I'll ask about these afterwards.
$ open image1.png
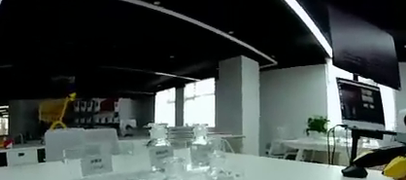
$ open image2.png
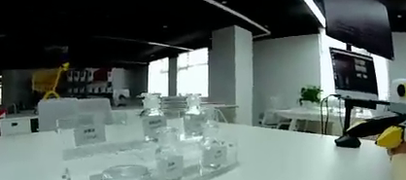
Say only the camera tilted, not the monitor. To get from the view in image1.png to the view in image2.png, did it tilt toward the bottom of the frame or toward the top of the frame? toward the bottom of the frame
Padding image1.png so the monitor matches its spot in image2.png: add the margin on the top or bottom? bottom
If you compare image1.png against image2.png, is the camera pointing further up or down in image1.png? up
